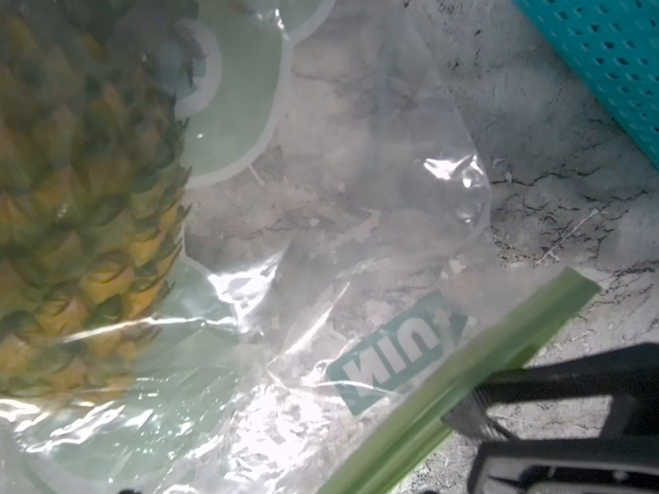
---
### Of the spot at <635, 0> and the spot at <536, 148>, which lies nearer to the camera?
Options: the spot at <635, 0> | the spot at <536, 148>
the spot at <635, 0>

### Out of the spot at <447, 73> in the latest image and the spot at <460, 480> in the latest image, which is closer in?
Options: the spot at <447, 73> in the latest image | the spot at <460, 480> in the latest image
the spot at <447, 73> in the latest image

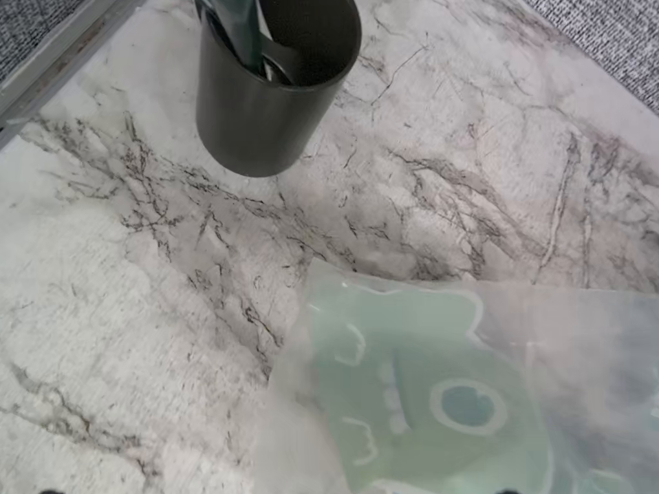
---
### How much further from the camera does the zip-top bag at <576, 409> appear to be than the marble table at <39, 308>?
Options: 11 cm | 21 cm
11 cm

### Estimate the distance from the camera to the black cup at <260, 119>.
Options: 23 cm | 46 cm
23 cm

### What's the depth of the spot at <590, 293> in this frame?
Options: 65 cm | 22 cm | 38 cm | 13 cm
38 cm

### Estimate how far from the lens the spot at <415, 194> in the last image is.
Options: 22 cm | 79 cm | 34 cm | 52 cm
34 cm

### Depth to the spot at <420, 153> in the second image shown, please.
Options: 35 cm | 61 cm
35 cm

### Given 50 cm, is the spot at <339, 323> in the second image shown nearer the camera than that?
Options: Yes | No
Yes

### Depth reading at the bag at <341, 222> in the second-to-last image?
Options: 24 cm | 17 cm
24 cm

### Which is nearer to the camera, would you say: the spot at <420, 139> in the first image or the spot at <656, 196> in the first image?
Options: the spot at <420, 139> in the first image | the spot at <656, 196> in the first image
the spot at <420, 139> in the first image

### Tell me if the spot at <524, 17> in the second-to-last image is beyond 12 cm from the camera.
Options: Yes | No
Yes

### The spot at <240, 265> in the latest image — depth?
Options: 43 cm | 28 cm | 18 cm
28 cm

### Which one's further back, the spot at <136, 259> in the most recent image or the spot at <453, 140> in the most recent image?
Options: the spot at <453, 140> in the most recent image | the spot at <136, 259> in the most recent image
the spot at <453, 140> in the most recent image

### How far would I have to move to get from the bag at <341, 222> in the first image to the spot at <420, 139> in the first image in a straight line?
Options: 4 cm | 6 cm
6 cm

